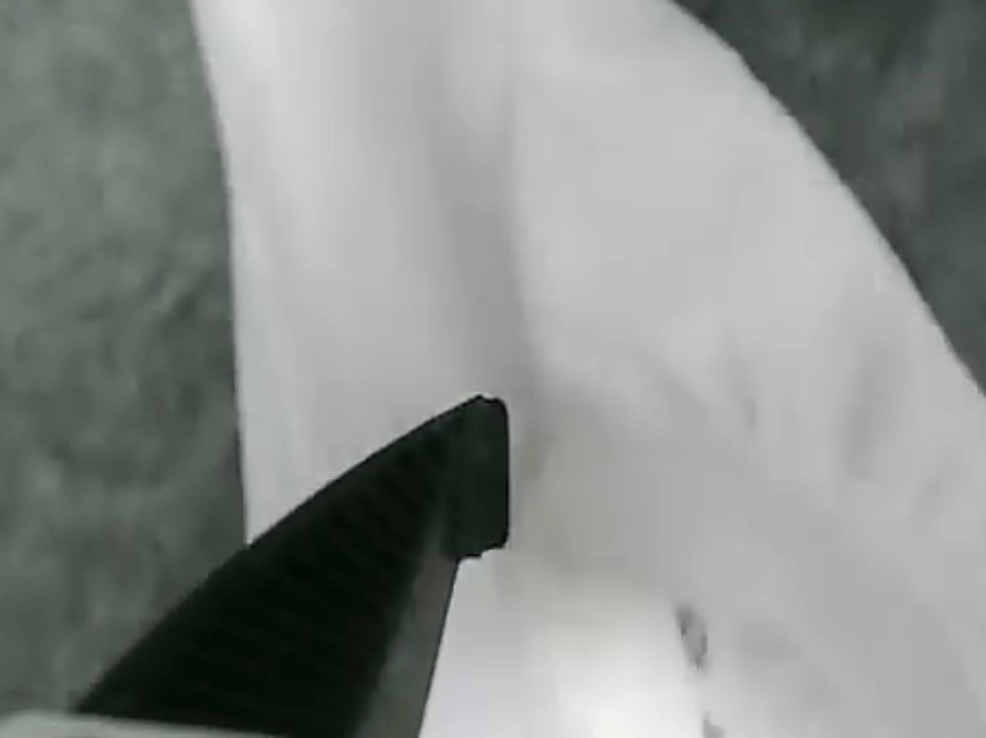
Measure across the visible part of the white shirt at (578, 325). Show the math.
Physical size ≈ 10.1 cm
Edge pixels: (237, 367), (913, 284)
Size in pixels = √((913 - 237)² + (367 - 284)²) = 681 px
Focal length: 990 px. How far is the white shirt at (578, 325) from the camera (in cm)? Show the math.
Distance from the camera = focal length · physical size / size in pixels = 990 · 10.1 / 681 = 14.7 cm
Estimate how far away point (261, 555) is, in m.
0.097
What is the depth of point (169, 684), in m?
0.080
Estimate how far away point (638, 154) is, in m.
0.137
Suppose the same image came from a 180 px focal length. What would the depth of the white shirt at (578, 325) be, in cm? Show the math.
Distance from the camera = focal length · physical size / size in pixels = 180 · 10.1 / 681 = 2.7 cm
